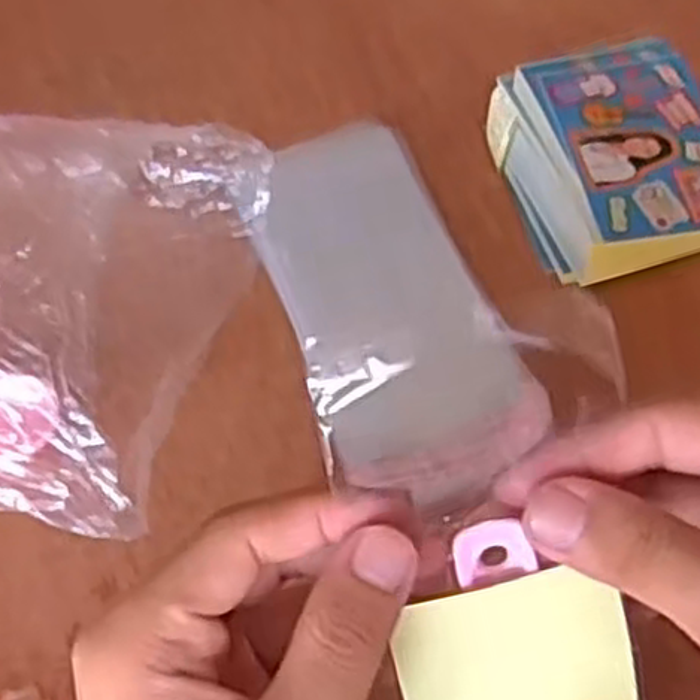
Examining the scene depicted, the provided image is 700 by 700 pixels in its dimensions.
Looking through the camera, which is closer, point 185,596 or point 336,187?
point 185,596

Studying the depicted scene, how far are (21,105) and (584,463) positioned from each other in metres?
0.392

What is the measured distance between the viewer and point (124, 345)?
0.436 meters

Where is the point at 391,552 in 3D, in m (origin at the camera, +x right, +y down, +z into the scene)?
(0.010, 0.049, 0.247)

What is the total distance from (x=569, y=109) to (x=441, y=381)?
0.124m

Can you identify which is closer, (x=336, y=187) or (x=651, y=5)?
(x=336, y=187)

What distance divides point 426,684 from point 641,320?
0.701 ft

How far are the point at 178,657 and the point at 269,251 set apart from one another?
25.5 cm

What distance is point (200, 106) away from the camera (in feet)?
1.746

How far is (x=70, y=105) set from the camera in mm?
536

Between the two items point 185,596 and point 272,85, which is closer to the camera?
point 185,596

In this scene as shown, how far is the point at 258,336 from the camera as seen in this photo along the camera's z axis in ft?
1.436

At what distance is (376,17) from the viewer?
0.565 metres

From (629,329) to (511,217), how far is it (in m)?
0.079

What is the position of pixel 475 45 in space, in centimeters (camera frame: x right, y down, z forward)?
(6.5, -15.6, 54.7)

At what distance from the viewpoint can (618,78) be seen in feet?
1.451

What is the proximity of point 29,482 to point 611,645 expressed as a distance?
0.612 ft

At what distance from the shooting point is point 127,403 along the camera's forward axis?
42.3 centimetres

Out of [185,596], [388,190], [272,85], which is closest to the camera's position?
[185,596]

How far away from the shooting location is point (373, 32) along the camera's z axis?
1.832 feet

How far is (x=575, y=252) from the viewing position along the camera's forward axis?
442 mm

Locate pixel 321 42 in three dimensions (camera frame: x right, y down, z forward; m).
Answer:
(-0.015, -0.161, 0.557)

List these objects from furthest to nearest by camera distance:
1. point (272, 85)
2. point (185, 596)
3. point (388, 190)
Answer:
point (272, 85), point (388, 190), point (185, 596)
